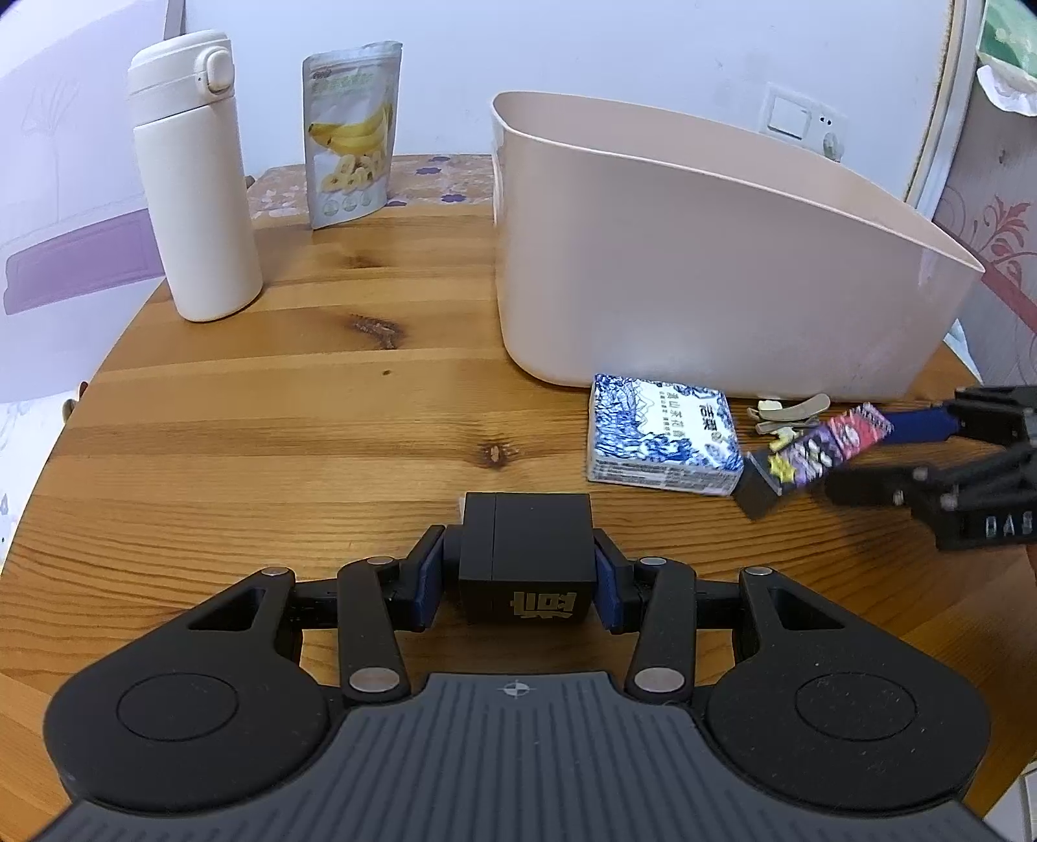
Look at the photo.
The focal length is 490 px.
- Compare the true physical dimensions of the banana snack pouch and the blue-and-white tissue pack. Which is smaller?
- The blue-and-white tissue pack
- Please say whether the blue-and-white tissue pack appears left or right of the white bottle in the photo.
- Right
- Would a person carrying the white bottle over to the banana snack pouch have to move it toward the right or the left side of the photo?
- Right
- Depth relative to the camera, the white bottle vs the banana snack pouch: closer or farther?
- Closer
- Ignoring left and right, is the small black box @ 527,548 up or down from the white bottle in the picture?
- Down
